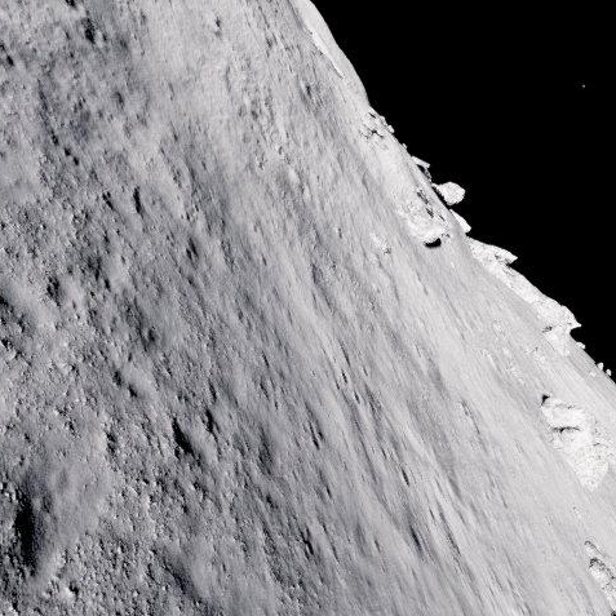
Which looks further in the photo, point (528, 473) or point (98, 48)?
point (528, 473)

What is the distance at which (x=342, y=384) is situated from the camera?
16372mm

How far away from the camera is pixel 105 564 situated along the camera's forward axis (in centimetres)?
556

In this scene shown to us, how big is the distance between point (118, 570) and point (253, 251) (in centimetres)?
1131

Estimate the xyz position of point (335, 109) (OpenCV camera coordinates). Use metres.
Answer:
(2.27, -17.49, 36.59)

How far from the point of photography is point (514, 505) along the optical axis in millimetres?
23614

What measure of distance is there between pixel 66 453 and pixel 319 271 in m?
15.7

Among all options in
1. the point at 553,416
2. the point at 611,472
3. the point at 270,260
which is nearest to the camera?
the point at 270,260

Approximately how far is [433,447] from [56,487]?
1817cm

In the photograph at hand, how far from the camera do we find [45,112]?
29.7ft

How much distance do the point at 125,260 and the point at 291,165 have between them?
53.6 ft

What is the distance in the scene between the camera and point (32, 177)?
786 cm

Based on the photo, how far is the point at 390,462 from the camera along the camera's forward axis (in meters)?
16.3

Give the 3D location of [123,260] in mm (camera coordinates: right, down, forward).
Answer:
(-4166, -1077, 8983)

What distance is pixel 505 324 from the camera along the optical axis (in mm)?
44928

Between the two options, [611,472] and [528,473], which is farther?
[611,472]

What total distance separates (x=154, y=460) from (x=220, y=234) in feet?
27.5

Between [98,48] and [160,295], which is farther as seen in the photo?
[98,48]

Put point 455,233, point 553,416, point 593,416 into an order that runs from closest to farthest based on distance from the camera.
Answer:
point 553,416 → point 593,416 → point 455,233

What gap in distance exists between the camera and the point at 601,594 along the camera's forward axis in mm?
25108

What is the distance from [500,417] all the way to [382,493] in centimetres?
1818

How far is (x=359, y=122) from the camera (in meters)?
40.2

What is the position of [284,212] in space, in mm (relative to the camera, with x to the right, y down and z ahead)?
(-1180, -4641, 20009)
